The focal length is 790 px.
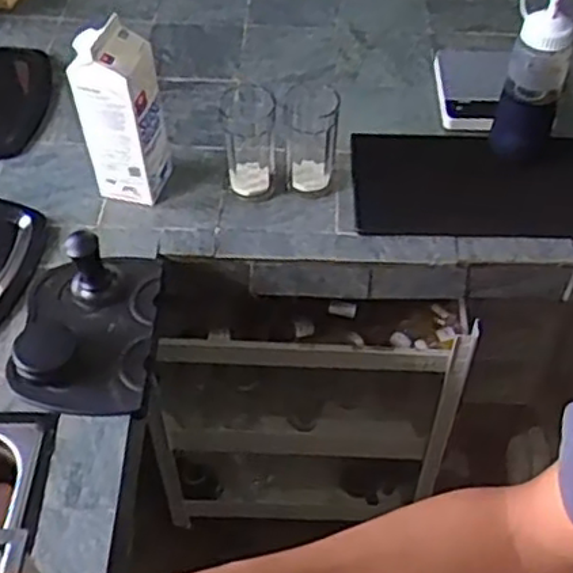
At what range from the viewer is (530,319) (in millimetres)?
1473

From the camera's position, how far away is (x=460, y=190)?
1.065m

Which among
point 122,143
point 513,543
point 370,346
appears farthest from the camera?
point 370,346

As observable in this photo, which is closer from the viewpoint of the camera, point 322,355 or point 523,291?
point 523,291

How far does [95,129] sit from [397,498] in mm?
998

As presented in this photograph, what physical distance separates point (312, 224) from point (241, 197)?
0.099 meters

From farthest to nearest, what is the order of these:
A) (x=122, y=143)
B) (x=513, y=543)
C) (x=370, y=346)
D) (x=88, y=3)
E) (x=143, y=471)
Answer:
(x=143, y=471) → (x=88, y=3) → (x=370, y=346) → (x=122, y=143) → (x=513, y=543)

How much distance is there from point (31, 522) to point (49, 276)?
276 millimetres

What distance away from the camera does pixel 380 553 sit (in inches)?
19.90

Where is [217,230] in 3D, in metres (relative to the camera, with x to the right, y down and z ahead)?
(-0.085, -0.070, 0.984)

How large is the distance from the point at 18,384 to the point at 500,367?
1.212m

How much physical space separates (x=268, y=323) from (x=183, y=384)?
0.242 meters

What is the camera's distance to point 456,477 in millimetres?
1757

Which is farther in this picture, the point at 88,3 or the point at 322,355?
the point at 88,3

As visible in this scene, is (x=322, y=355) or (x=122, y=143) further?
(x=322, y=355)

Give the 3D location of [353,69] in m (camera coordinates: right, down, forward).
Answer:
(0.101, -0.326, 1.175)

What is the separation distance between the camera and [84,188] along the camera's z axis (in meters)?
1.025

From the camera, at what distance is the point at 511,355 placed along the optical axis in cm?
166.8

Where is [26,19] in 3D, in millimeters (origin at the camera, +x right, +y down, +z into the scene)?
(-411, -422, 1254)

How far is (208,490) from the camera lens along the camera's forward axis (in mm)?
1543

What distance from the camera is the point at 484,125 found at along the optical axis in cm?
107.8

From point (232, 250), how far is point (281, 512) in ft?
2.521

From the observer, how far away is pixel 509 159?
3.429 feet
